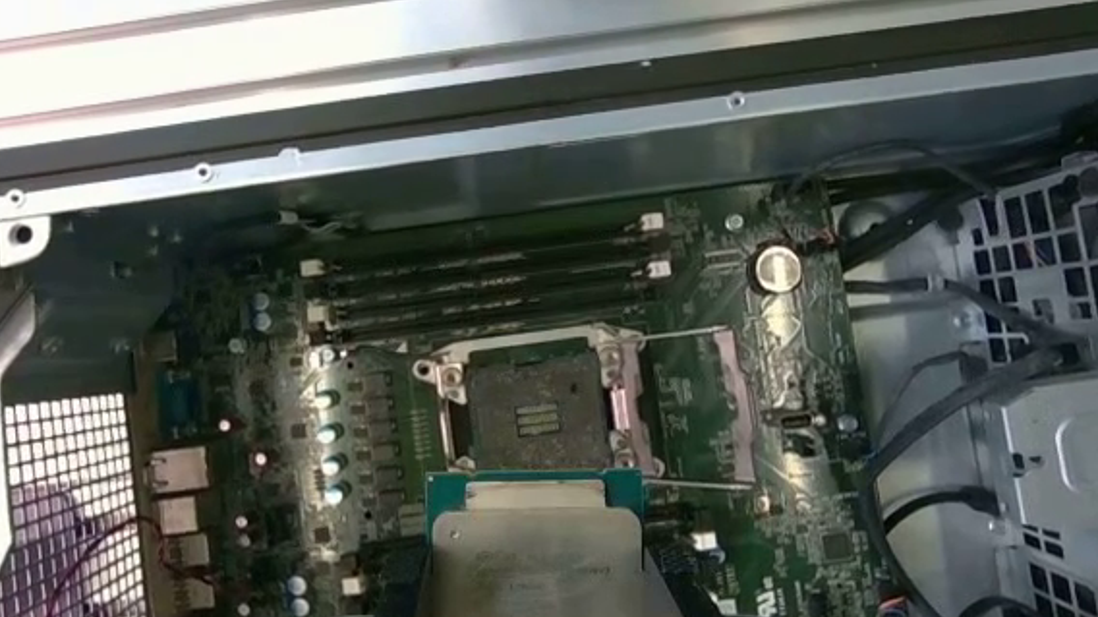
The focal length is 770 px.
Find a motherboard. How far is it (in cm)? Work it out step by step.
Position in the image: (664, 337)
Opposite edges: (152, 456), (862, 417)
Span in the image = sqrt((862 - 152)^2 + (456 - 417)^2) = 711 px
True span: about 30.1 cm
Depth = focal length * true span / span in the image = 770 * 30.1 / 711 = 32.6 cm
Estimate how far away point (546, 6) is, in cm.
37.1
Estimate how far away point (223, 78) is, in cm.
36.6
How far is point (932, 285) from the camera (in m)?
0.35
